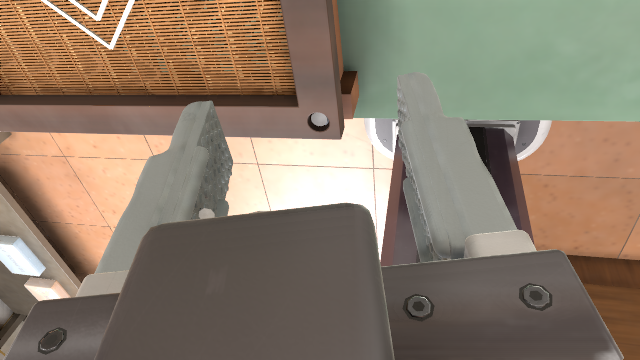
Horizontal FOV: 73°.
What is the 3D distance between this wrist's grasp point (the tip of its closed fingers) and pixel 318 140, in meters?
1.22

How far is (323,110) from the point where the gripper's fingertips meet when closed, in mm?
101

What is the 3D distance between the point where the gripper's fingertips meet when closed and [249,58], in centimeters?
12.2

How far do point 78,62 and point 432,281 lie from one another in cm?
29.8

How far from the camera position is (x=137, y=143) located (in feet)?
5.09

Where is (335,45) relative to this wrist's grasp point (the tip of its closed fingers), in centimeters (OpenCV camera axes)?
(1.2, -5.3, 8.2)

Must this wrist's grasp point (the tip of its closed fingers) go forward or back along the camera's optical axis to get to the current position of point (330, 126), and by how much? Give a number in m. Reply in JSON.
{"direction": "forward", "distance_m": 0.106}

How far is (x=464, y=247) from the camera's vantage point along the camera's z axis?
3.49 inches

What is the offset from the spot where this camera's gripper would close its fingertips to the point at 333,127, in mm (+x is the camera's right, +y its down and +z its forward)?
(12, -11, 106)

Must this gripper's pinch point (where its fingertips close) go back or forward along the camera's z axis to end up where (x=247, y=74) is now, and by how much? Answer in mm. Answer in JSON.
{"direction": "forward", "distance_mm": 112}

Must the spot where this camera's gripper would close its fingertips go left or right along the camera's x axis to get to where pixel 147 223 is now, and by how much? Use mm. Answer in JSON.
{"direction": "left", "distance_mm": 38}

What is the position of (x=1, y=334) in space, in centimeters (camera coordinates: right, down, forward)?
(-167.2, 81.1, 227.6)

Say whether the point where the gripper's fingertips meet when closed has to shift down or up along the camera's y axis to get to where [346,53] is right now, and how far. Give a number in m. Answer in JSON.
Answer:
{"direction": "up", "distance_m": 0.060}

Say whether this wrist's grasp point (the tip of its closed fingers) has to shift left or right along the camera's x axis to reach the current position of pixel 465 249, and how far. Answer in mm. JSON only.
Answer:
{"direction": "right", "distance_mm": 33}

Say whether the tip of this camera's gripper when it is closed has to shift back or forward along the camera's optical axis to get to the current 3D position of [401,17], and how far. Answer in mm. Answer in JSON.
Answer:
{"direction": "forward", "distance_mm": 101}

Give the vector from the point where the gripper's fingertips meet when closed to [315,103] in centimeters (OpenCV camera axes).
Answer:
(0.1, -2.4, 9.7)

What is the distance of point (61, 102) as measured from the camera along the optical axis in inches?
11.81

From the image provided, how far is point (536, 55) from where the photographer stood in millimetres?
256

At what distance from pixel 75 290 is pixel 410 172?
228.8 cm

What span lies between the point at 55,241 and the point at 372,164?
1.68m
